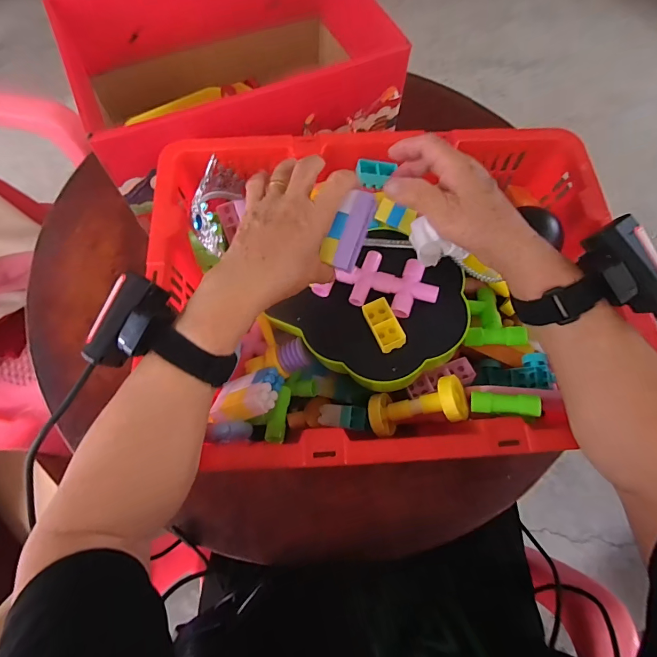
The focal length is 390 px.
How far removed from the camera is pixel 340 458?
317mm

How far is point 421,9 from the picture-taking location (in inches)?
59.09

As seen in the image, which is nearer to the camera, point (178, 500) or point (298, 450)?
point (178, 500)

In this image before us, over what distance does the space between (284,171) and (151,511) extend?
285mm

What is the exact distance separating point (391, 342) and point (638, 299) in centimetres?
18.9

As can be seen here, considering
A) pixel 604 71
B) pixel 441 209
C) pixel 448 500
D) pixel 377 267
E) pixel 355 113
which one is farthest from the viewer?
pixel 604 71

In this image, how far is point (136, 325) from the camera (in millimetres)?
270

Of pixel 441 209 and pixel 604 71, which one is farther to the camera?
pixel 604 71

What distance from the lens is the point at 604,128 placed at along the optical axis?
1.374 meters

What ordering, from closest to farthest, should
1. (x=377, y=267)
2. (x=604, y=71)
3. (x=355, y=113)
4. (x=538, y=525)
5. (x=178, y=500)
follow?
(x=178, y=500), (x=377, y=267), (x=355, y=113), (x=538, y=525), (x=604, y=71)

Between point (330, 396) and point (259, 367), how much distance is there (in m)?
0.094

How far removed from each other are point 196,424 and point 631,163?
1.736 metres

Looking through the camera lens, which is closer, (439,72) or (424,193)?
(424,193)

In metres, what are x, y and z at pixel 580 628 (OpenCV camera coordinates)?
(0.251, 0.300, 0.391)

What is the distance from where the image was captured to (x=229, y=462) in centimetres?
31.0

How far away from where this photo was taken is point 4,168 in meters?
1.169

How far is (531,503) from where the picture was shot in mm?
952

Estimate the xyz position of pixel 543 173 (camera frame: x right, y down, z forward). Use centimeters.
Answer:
(26.1, -18.9, 47.7)

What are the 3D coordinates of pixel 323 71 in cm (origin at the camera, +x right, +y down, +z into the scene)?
(-0.6, -29.6, 44.9)

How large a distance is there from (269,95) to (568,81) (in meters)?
1.398

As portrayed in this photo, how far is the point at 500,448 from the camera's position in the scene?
0.323 m

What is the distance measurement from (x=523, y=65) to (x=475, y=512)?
1568 millimetres

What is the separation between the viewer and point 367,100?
0.499m
